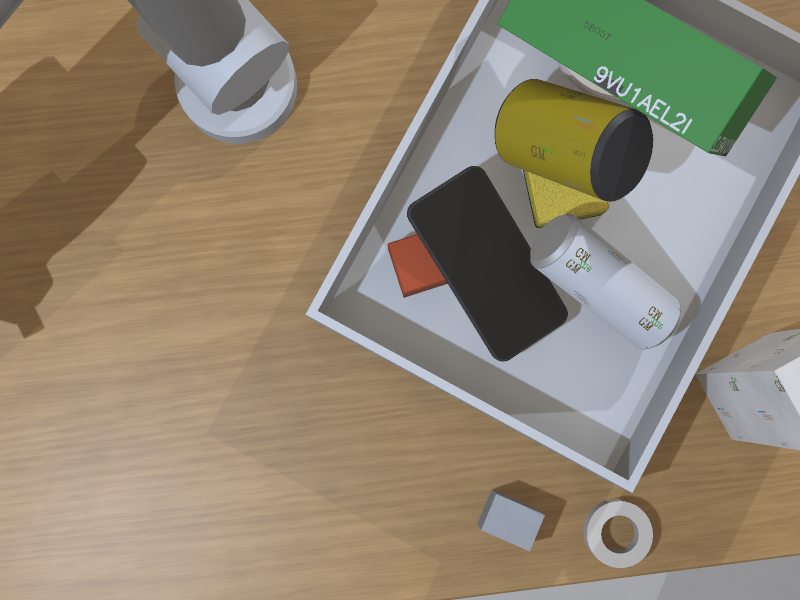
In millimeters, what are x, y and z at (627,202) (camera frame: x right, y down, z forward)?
(201, -86, 1009)

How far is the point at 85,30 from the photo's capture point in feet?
3.36

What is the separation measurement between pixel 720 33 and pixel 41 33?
603mm

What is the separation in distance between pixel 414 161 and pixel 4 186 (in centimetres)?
36.3

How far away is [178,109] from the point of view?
3.339 ft

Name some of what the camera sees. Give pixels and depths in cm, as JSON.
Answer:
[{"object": "can", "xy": [605, 281], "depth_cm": 92.2}]

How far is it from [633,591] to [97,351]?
38.72 inches

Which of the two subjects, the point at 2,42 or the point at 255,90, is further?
the point at 2,42

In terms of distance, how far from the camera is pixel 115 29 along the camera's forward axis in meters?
1.02

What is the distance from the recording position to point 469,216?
3.114 feet

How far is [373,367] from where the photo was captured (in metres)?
1.00

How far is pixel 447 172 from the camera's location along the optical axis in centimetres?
101.1

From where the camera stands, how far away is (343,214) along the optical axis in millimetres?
1011

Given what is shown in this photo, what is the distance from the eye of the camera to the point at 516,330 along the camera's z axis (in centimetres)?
96.4

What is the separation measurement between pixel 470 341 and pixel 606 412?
133mm

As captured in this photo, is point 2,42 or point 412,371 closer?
point 412,371

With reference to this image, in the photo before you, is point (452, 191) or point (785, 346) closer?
point (785, 346)

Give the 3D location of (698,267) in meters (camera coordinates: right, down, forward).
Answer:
(0.262, -0.029, 1.005)
